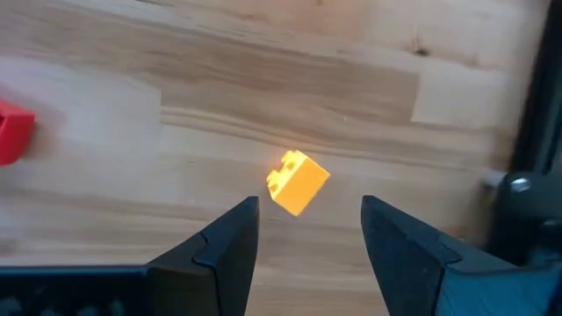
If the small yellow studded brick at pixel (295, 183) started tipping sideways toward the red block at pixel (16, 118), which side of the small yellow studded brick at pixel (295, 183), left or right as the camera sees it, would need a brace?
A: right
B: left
B
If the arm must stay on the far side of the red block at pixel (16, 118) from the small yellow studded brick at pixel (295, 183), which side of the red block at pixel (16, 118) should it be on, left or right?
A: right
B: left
B
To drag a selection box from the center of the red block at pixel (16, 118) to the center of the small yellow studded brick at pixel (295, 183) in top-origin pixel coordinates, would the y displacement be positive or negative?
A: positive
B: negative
A
